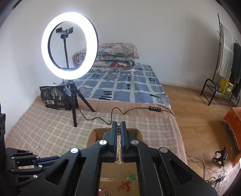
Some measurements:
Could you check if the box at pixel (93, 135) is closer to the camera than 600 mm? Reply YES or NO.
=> YES.
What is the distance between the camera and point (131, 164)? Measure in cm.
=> 25.5 cm.
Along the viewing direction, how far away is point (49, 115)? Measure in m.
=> 0.430 m.
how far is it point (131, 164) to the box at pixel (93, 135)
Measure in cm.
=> 16.6 cm.
